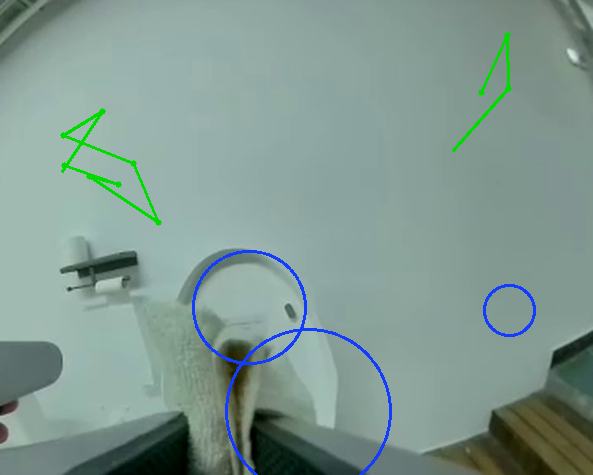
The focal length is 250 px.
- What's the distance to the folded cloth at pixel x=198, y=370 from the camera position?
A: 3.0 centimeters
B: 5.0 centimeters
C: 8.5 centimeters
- C
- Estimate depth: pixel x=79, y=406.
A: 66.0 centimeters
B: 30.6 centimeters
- A
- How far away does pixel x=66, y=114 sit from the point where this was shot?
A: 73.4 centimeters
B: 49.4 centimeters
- A
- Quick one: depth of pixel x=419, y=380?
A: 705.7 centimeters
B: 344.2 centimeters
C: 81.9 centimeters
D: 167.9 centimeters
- C
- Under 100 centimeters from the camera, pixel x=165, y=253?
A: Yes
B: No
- A
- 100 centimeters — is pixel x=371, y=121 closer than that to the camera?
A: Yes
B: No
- A
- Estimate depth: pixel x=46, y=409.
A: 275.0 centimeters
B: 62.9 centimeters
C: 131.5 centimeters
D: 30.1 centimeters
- B
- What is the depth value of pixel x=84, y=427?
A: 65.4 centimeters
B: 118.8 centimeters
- A
